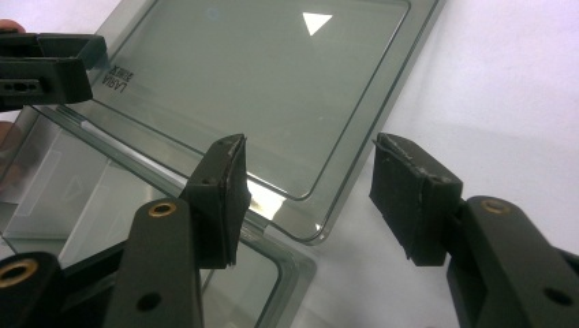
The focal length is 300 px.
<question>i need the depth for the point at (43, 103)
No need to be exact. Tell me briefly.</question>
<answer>Depth: 158 mm.</answer>
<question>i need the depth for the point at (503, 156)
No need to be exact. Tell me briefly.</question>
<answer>Depth: 110 mm.</answer>
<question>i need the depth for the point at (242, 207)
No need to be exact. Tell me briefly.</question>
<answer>Depth: 94 mm.</answer>
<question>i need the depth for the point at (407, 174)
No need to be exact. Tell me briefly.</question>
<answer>Depth: 78 mm.</answer>
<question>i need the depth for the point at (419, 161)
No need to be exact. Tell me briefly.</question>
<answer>Depth: 79 mm.</answer>
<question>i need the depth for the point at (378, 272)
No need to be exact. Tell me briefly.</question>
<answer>Depth: 117 mm.</answer>
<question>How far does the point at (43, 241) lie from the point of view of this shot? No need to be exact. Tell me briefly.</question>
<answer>Somewhere near 166 mm.</answer>
